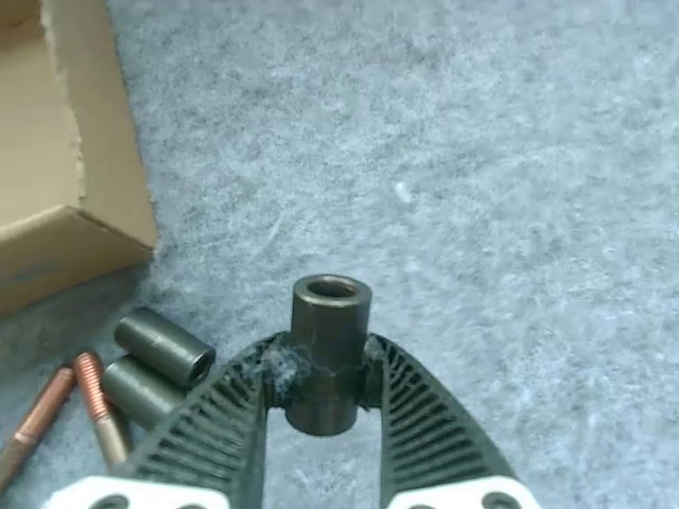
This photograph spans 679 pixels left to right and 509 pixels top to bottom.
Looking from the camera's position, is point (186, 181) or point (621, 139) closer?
point (621, 139)

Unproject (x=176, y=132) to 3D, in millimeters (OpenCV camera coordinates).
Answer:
(-78, -55, 214)

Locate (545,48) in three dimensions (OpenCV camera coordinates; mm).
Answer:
(79, -84, 196)

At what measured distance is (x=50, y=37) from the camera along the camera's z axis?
170mm

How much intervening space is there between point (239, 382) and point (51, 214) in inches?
3.65

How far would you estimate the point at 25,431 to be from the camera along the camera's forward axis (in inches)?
7.12

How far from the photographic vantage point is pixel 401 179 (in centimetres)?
19.2

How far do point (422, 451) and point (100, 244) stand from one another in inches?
5.50

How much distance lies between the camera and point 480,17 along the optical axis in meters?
0.204

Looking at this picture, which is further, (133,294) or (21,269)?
(133,294)

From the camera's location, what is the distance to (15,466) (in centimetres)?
17.9

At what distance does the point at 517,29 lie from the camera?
0.657 ft

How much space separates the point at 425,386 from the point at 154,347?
4.50 inches

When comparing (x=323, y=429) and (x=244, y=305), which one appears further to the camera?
(x=244, y=305)

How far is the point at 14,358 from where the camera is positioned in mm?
199

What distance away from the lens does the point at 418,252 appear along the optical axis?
18.3 cm

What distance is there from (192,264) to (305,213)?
5.1 centimetres
